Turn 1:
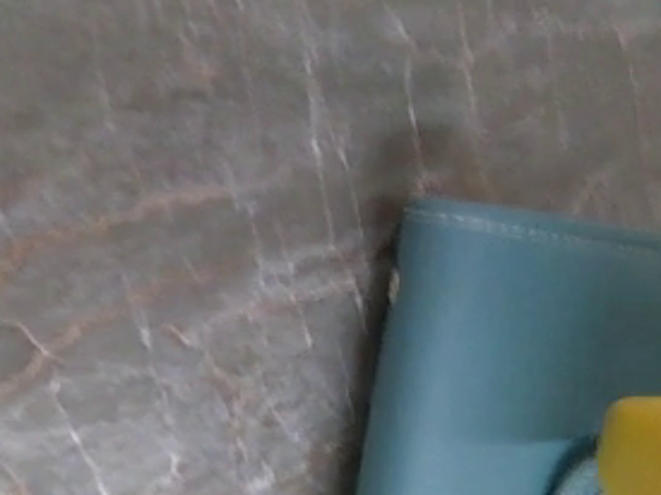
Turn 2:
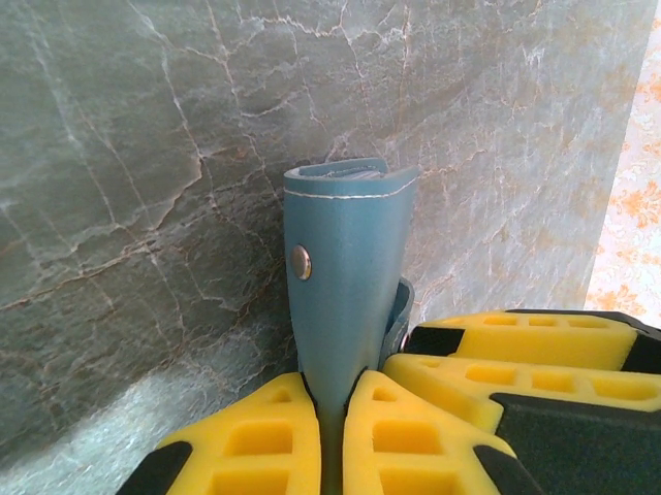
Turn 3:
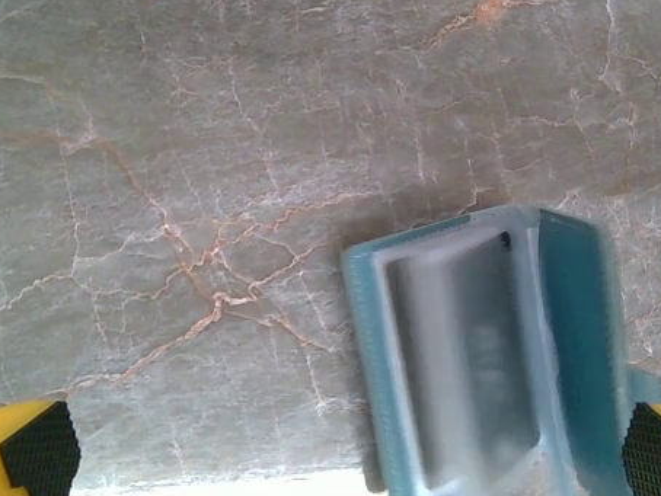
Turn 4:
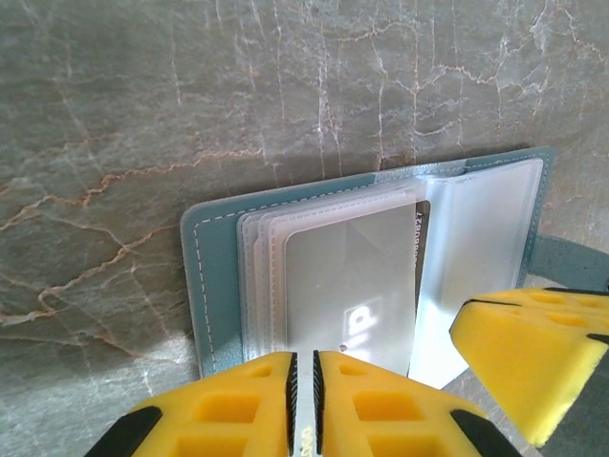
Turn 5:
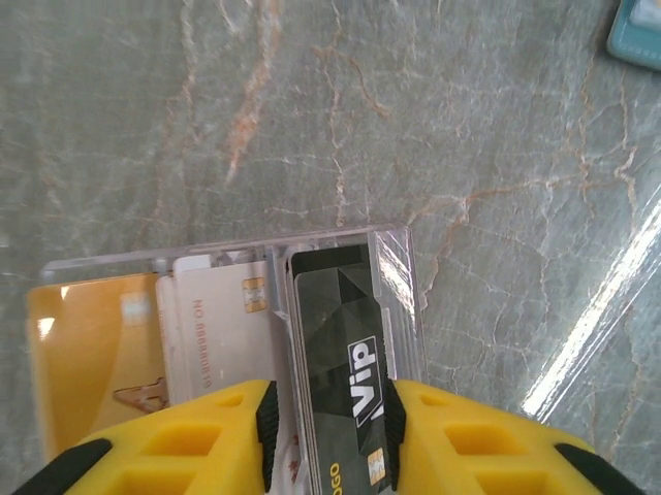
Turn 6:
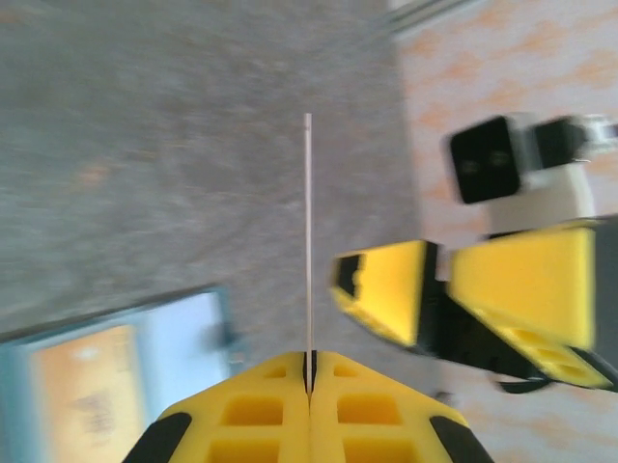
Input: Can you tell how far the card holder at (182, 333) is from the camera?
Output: Around 0.282 m.
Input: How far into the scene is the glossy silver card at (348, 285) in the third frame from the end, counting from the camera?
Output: Around 0.112 m.
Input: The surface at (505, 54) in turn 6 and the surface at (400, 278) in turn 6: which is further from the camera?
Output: The surface at (505, 54) in turn 6.
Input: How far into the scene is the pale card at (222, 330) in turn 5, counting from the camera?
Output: Around 0.128 m.
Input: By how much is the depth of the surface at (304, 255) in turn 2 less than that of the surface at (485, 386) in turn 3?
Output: 0.148 m.
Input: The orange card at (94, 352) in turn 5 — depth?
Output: Around 0.123 m.
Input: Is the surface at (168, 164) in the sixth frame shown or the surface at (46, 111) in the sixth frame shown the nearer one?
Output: The surface at (46, 111) in the sixth frame shown.
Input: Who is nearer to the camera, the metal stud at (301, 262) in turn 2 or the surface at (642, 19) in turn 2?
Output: The metal stud at (301, 262) in turn 2.
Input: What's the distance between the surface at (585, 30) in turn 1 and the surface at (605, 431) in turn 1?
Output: Around 0.079 m.
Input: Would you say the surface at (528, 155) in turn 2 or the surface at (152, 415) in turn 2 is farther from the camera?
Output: The surface at (528, 155) in turn 2.
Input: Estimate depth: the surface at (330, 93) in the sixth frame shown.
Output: Around 0.493 m.
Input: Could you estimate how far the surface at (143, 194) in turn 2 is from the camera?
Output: Around 0.084 m.
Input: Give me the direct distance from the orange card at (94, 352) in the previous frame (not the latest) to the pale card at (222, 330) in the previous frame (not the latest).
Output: Around 0.039 m.
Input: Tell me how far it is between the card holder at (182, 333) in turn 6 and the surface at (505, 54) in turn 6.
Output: Around 0.678 m.
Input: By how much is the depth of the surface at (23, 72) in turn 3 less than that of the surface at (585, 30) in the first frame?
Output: 0.030 m.
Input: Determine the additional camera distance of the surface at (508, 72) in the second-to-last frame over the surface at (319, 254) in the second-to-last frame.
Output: Around 0.033 m.
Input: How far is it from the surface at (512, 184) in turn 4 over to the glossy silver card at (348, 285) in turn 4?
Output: Around 0.093 m.
